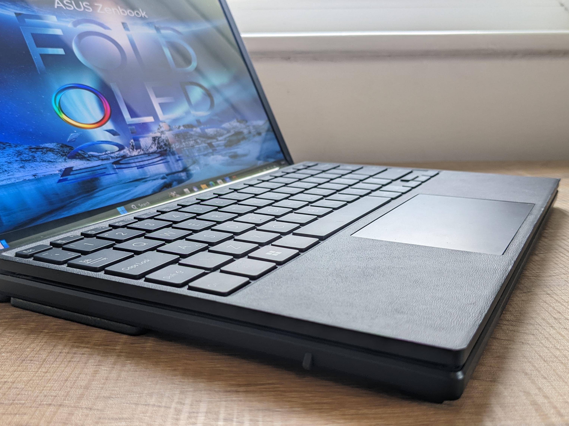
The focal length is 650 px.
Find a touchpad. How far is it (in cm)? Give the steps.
Position in the image: (451, 223)
Edge pixels: (352, 235), (523, 220)
Span in pixels = sqrt((523 - 352)^2 + (235 - 220)^2) = 172 px
True span: about 7.6 cm
Depth = focal length * true span / span in pixels = 650 * 7.6 / 172 = 28.7 cm
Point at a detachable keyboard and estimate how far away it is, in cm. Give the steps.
Position in the image: (230, 226)
Edge pixels: (14, 254), (436, 172)
Span in pixels = sqrt((436 - 14)^2 + (254 - 172)^2) = 430 px
True span: about 18.0 cm
Depth = focal length * true span / span in pixels = 650 * 18.0 / 430 = 27.2 cm
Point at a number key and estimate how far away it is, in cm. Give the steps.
Position in the image: (121, 235)
Edge pixels: (96, 236), (145, 233)
Span in pixels = sqrt((145 - 96)^2 + (236 - 233)^2) = 49 px
True span: about 2.0 cm
Depth = focal length * true span / span in pixels = 650 * 2.0 / 49 = 26.5 cm
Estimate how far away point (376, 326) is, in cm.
18.6
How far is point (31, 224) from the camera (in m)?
0.279
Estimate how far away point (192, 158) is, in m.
0.384
